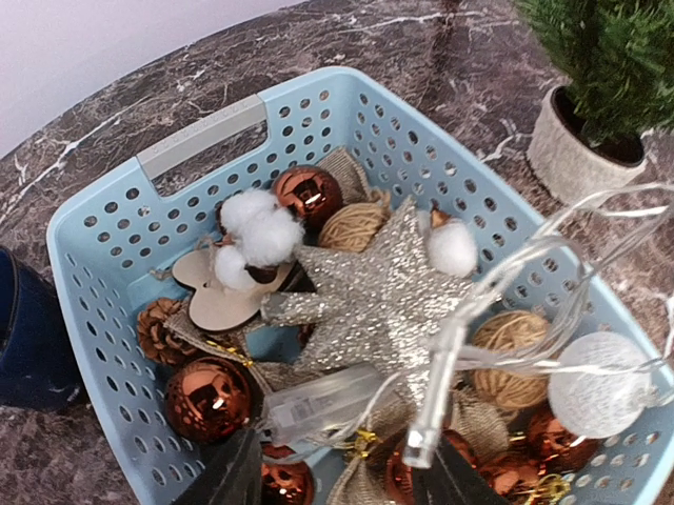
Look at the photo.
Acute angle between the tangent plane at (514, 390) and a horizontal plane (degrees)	49
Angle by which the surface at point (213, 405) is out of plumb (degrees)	66
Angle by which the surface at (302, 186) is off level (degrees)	16
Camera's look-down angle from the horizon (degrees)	61
